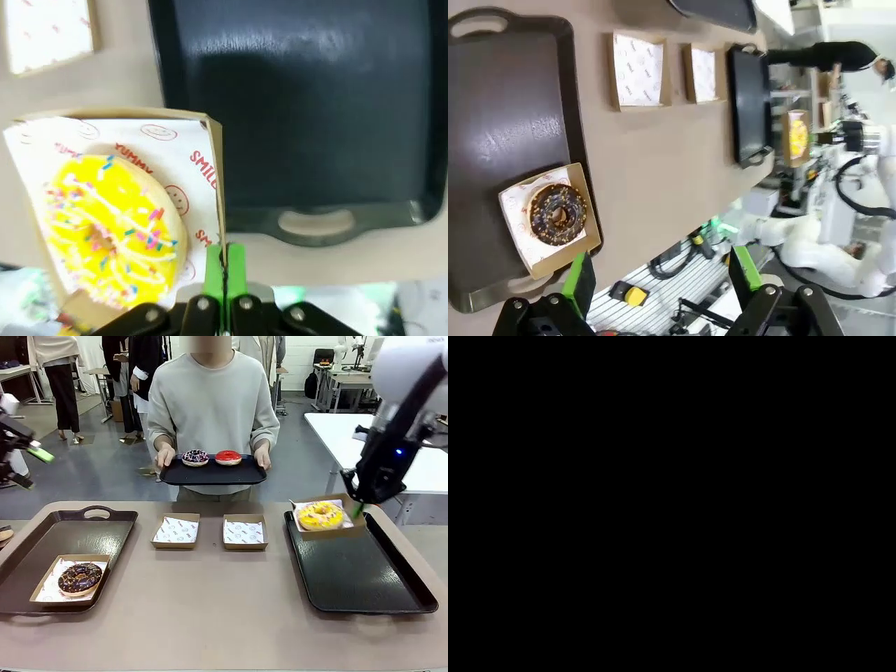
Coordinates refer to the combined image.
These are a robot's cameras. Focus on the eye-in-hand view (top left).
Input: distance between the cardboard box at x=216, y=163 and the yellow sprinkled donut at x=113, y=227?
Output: A string stretched from the cardboard box at x=216, y=163 to the yellow sprinkled donut at x=113, y=227 would measure 58 mm.
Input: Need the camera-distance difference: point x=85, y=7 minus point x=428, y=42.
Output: Relative to point x=428, y=42, point x=85, y=7 is further back by 43 mm.
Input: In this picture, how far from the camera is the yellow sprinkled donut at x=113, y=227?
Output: The z-distance from the camera to the yellow sprinkled donut at x=113, y=227 is 148 mm.
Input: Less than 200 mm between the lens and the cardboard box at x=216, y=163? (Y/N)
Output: Y.
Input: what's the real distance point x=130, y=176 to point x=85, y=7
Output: The distance from point x=130, y=176 to point x=85, y=7 is 269 mm.
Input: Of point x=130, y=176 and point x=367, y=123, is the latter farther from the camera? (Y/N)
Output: Y.
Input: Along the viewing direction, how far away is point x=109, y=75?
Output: As far as I can tell, point x=109, y=75 is 343 mm from the camera.
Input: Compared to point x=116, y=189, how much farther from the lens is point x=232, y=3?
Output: Along the optical axis, point x=232, y=3 lies beyond point x=116, y=189 by 147 mm.
